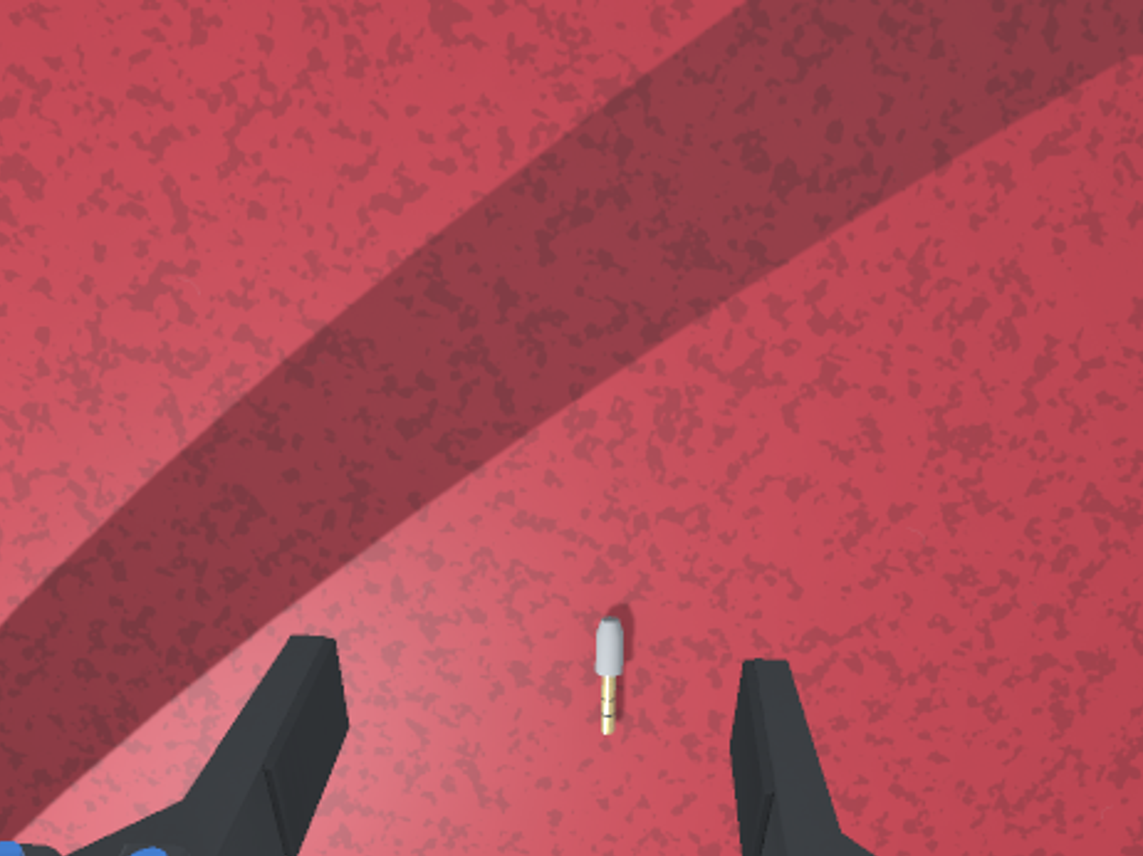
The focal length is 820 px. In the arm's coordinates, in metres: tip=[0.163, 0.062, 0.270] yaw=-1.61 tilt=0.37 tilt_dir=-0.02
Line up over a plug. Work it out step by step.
Plug: pixel (609, 666)
Going straight down, the gripper lands at: (600, 461)
Offset right in the image ≈ 0.011 m
Offset up in the image ≈ -0.092 m
Image right, in the arm's axes = (cos(yaw), sin(yaw)) = (cos(-1.61), sin(-1.61)) = (-0.039, -0.999)
Image up, in the arm's axes = (-sin(yaw), cos(yaw)) = (0.999, -0.039)
Move = offset right × image right + offset up × image up = 0.011 × (-0.039, -0.999) + (-0.092) × (0.999, -0.039) = (-0.092, -0.007) m
Goal = tip + move = (0.163, 0.062) + (-0.092, -0.007) = (0.071, 0.055) m
Distance to move = √((-0.092)² + (-0.007)²) = 0.092 m
Lined up already (within 0.02 m)? 0.092 ≥ 0.02, so no
